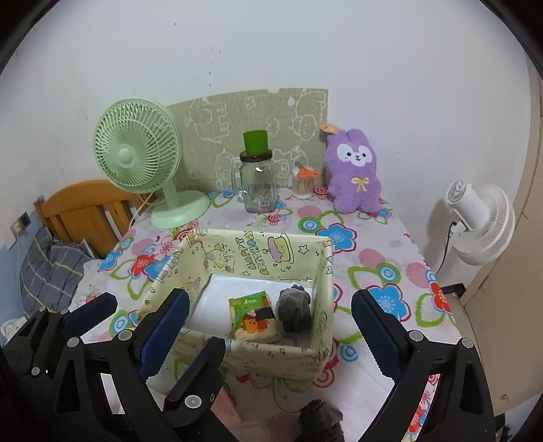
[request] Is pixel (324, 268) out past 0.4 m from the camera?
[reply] No.
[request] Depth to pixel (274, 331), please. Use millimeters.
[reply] 221 mm.
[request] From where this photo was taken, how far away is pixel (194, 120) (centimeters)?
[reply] 48.1 cm.
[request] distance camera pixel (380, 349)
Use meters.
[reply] 0.071 m.
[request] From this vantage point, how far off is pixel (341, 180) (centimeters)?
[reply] 44.2 cm.
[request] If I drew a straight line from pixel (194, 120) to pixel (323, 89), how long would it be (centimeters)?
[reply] 34.5 cm.
